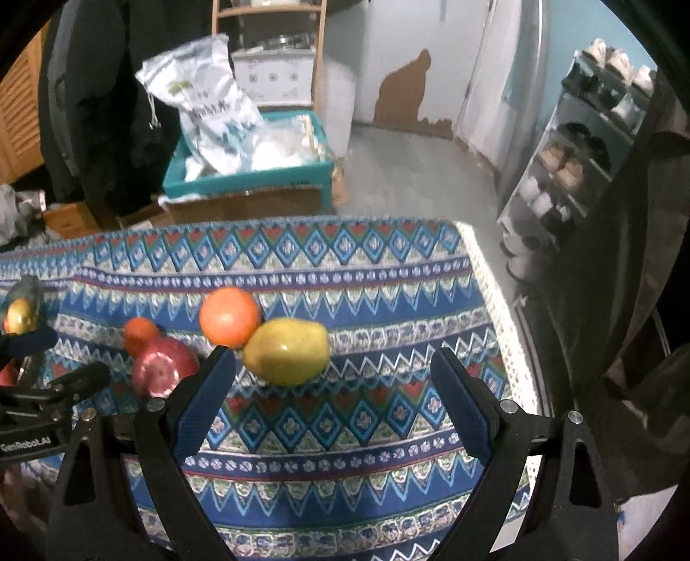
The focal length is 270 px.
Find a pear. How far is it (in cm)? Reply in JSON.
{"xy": [288, 351], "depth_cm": 21.5}
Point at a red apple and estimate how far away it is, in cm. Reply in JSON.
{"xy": [166, 361], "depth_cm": 18.8}
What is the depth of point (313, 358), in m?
0.22
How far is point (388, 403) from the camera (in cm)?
24.0
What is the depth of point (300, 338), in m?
0.22
